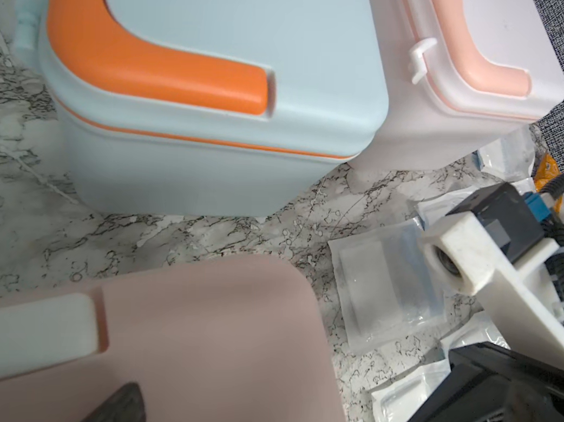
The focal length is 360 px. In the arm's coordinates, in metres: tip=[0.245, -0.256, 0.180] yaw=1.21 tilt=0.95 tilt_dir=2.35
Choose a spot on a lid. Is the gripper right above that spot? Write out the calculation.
Lid: pixel (208, 13)
Going straight down, the gripper lands at: (179, 366)
Offset right in the image ~ -0.035 m, ignoring height (the point only appears right of the landing spot because of the viewpoint)
Offset up in the image ~ 0.121 m
Image right, in the arm's axes = (cos(yaw), sin(yaw)) = (cos(1.21), sin(1.21)) = (0.353, 0.936)
Image up, in the arm's axes = (-sin(yaw), cos(yaw)) = (-0.936, 0.353)
Move = offset right * image right + offset up * image up = -0.035 * (0.353, 0.936) + 0.121 * (-0.936, 0.353) = (-0.126, 0.010) m
Target = tip + move = (0.245, -0.256) + (-0.126, 0.010) = (0.119, -0.246) m
Distance to move = sqrt((-0.126)**2 + 0.010**2) = 0.126 m
Lined up (within 0.02 m)? 0.126 >= 0.02, so no
